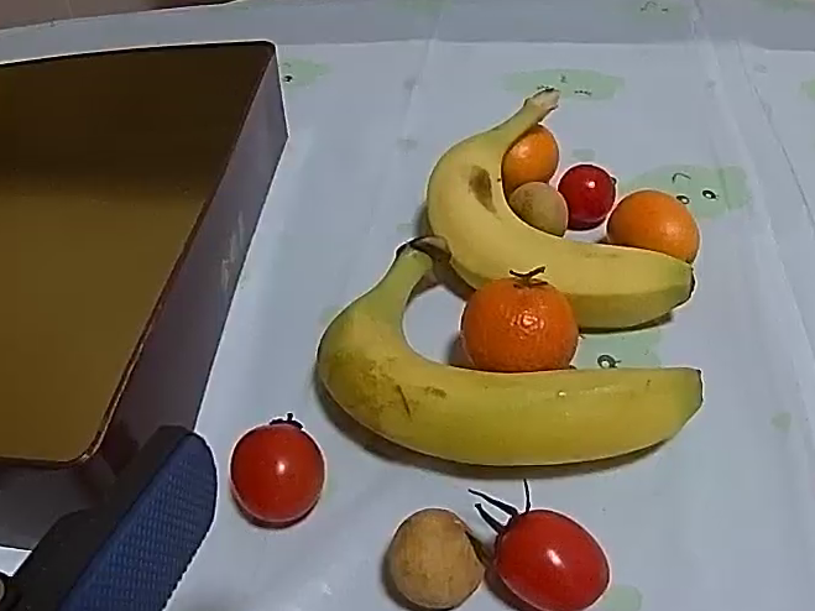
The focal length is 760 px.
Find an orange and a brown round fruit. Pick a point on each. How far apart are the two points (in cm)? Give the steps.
Orange: at (516, 324), depth ≈ 24.8 cm
Brown round fruit: at (433, 564), depth ≈ 18.4 cm
Offset in the image plane ≈ 6.0 cm
Depth offset = 24.8 − 18.4 = 6.4 cm
Distance = √(offset in the image plane² + depth offset²) = √(6.0² + 6.4²) = 8.8 cm
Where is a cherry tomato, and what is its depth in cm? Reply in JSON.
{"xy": [275, 464], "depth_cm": 20.8}
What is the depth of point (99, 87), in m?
0.393
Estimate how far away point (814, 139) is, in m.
0.399
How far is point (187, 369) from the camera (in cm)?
24.1
